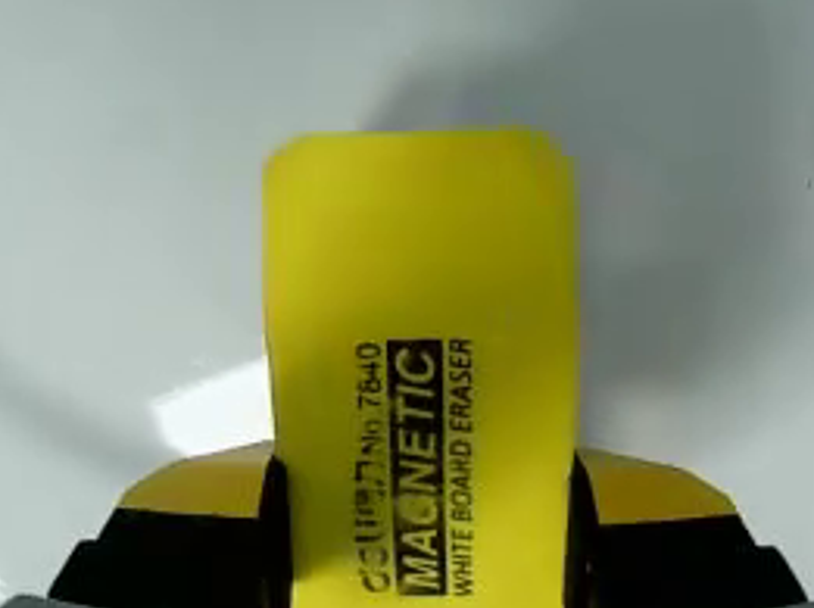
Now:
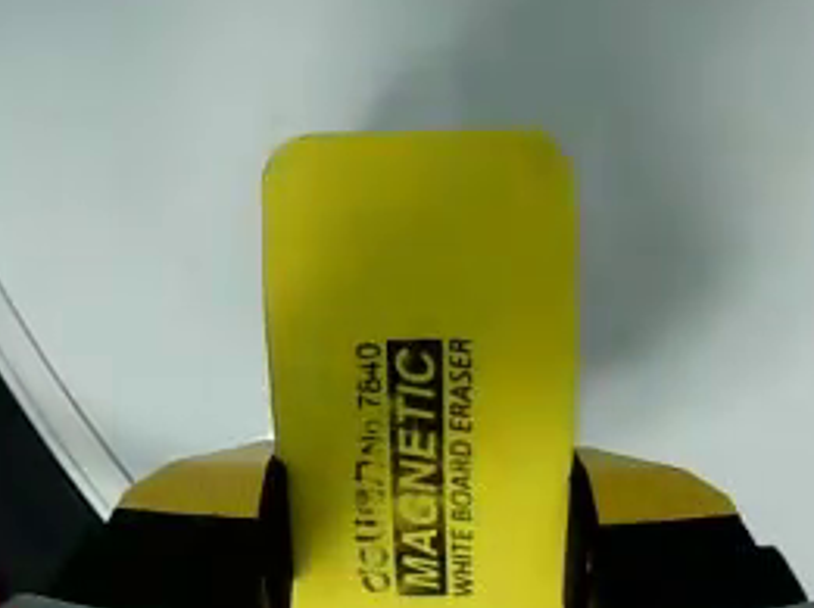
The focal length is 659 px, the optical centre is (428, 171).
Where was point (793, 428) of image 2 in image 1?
out of view
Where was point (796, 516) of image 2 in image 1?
out of view
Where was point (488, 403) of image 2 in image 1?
moved
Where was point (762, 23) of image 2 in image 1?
hidden
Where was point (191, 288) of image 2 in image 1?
out of view
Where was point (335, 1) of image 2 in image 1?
out of view
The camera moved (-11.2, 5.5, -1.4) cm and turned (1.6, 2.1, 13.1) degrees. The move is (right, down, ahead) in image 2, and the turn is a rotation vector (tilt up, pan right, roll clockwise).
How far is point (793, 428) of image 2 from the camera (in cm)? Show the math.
In image 1: out of view, so can't triangulate
Depth by eye ≈ 15.5 cm
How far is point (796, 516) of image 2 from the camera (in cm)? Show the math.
In image 1: out of view, so can't triangulate
Depth by eye ≈ 15.2 cm
